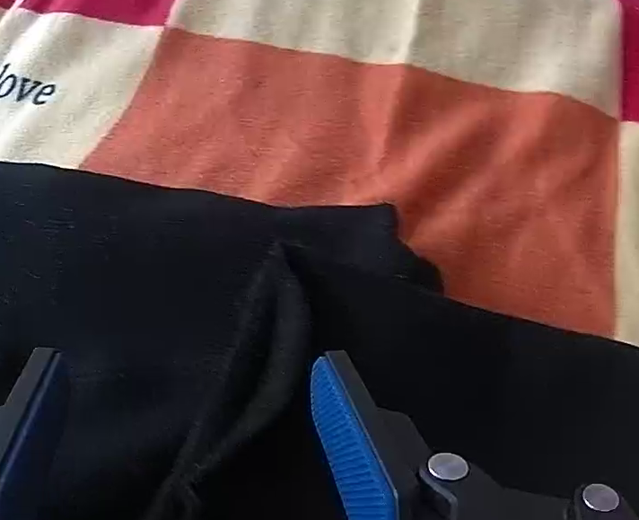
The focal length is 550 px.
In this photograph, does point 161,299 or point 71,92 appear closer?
point 161,299

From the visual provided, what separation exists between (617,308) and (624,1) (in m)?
0.162

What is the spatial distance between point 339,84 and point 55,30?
177mm

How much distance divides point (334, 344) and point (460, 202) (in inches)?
4.26

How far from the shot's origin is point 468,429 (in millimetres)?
136

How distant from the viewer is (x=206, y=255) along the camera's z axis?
0.184 metres

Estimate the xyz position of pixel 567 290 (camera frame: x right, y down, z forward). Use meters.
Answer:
(0.099, 0.013, 0.203)

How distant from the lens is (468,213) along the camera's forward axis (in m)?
0.222

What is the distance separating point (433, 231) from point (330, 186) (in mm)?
48

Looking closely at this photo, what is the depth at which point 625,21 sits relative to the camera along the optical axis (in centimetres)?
23.6

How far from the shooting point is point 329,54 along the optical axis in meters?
0.263

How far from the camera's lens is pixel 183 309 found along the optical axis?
175mm

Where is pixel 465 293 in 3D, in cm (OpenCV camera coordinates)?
(5.5, 1.3, 20.3)

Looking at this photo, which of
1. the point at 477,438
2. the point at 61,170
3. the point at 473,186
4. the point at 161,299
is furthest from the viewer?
the point at 473,186

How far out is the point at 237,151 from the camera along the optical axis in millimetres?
245

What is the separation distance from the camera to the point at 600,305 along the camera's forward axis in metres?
0.199

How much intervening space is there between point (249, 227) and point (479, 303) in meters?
0.089

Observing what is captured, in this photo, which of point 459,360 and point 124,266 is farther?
point 124,266

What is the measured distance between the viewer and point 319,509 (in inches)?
4.98

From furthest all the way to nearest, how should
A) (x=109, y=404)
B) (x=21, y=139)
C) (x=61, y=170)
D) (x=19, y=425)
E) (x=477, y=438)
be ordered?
(x=21, y=139)
(x=61, y=170)
(x=109, y=404)
(x=477, y=438)
(x=19, y=425)

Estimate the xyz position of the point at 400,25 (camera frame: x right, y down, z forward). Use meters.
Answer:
(0.045, -0.114, 0.257)

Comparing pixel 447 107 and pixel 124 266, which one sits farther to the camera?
pixel 447 107

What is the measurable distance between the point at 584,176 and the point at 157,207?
184mm
